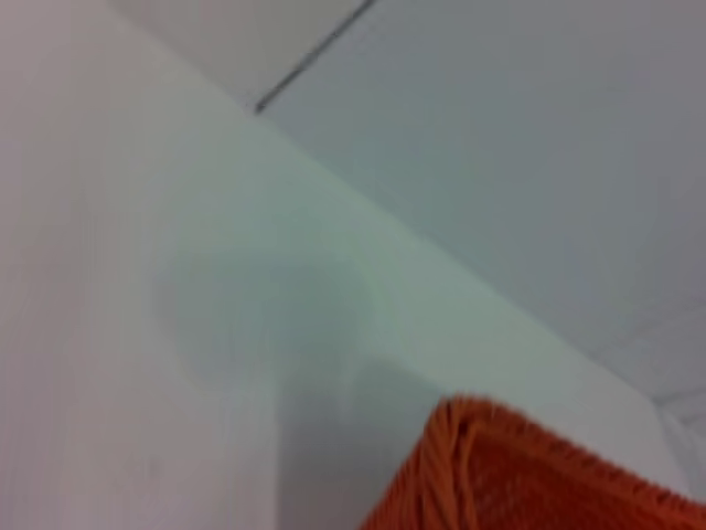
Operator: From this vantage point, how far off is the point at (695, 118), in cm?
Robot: Roughly 39.7 cm.
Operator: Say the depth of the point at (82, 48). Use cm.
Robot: Roughly 31.1 cm.
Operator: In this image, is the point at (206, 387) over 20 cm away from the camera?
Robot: Yes.
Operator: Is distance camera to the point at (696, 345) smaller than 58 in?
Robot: Yes.
